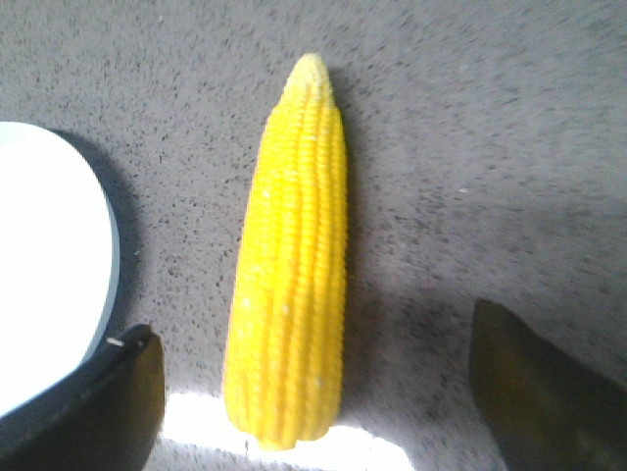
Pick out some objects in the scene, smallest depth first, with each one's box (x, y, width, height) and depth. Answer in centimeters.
yellow corn cob: [223, 54, 124, 396], 19.4 cm
white plate: [0, 122, 120, 294], 27.9 cm

